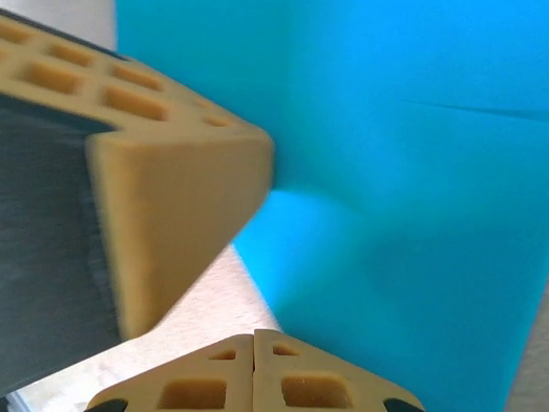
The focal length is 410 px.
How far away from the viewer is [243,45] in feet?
0.267

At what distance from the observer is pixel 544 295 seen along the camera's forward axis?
6.3 cm

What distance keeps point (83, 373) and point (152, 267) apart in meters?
0.168

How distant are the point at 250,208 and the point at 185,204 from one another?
0.021 metres

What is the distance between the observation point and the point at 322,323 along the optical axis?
3.57 inches

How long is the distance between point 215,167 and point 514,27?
4.5 centimetres

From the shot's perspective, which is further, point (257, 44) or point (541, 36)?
point (257, 44)

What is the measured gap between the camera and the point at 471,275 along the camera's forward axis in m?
0.068

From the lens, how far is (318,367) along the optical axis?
74 mm

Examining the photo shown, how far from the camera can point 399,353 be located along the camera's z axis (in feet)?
0.266

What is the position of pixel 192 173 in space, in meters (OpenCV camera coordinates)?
(-0.012, -0.005, 0.061)

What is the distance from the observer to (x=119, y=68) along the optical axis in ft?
0.262

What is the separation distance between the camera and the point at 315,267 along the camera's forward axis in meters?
0.087

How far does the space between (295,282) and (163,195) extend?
0.146 feet

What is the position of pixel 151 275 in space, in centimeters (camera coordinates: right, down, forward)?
(-1.8, 1.0, 6.1)

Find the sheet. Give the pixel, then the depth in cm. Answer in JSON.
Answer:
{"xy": [414, 215], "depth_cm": 7.1}
